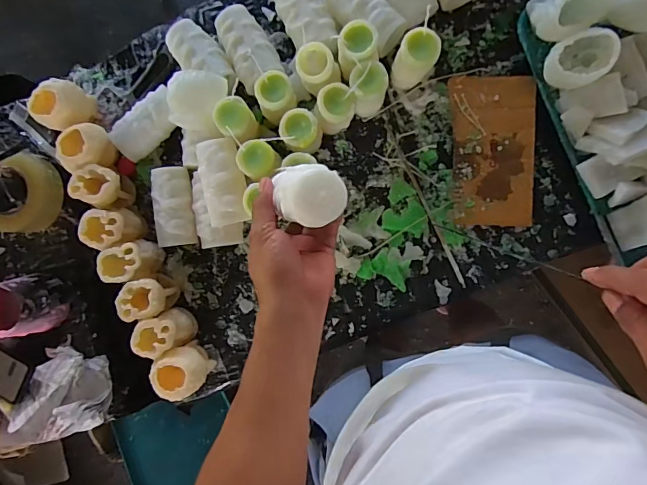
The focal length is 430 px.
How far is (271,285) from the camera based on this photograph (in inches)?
15.18

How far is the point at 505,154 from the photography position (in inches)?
25.57

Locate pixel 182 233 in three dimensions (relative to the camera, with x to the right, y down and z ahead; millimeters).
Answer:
(-222, -14, 656)

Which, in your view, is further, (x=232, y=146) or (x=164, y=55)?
(x=164, y=55)

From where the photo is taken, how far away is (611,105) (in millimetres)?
590

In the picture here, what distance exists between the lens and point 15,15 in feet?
5.106

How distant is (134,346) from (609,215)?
0.714m

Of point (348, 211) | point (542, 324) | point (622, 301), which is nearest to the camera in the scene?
point (622, 301)

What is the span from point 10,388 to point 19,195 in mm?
338

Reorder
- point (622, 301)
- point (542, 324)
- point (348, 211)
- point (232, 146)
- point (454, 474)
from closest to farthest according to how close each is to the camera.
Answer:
1. point (454, 474)
2. point (622, 301)
3. point (232, 146)
4. point (348, 211)
5. point (542, 324)

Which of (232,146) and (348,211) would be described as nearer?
(232,146)

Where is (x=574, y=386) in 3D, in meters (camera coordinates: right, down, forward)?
(0.179, 0.103, 0.318)

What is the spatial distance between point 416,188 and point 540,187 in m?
0.177

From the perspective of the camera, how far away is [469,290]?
1.370m

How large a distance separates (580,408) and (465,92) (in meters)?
0.498

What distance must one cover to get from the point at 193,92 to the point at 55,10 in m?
1.445

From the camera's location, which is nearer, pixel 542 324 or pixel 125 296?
pixel 125 296

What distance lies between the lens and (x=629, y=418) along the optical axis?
11.54 inches

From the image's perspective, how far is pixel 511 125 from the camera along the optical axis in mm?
651

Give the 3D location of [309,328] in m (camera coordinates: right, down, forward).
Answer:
(-0.013, 0.079, 0.389)

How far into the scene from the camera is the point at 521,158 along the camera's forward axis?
0.647 metres

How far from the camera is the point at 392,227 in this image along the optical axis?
0.669m

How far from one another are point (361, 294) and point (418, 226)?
13.7 centimetres
